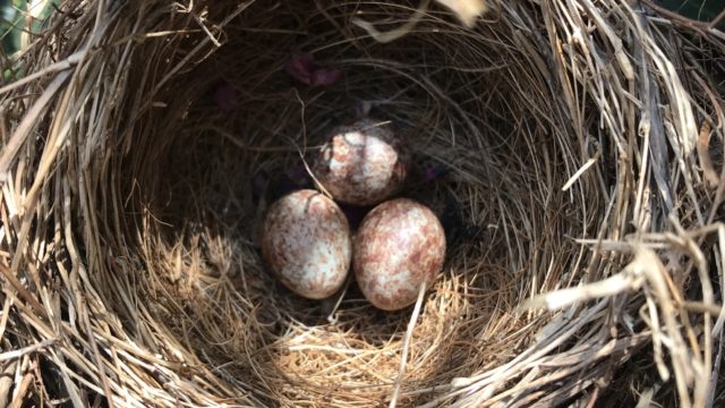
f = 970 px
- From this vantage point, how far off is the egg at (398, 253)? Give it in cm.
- 16.7 centimeters.
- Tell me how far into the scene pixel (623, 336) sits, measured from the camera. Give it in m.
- 0.141 meters.
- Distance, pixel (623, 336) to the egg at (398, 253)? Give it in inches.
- 1.7 inches.
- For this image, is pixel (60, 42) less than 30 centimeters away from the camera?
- Yes.
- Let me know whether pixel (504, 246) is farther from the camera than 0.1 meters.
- Yes.
